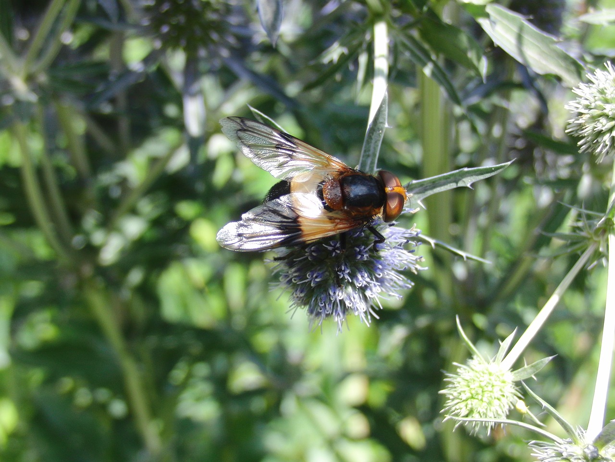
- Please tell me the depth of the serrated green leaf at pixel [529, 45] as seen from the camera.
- 8.4cm.
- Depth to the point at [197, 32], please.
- 10.7cm.
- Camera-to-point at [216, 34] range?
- 10.9cm.
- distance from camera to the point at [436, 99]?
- 9.4cm.
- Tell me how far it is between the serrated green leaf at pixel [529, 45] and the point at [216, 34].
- 4.4cm.
